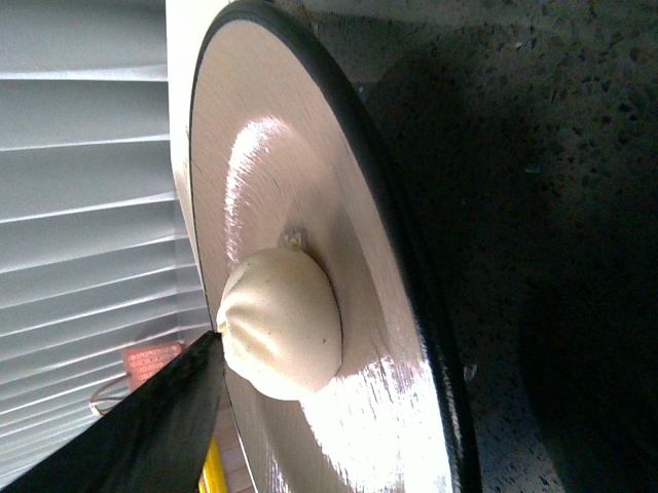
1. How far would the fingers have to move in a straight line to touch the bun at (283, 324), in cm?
3.7
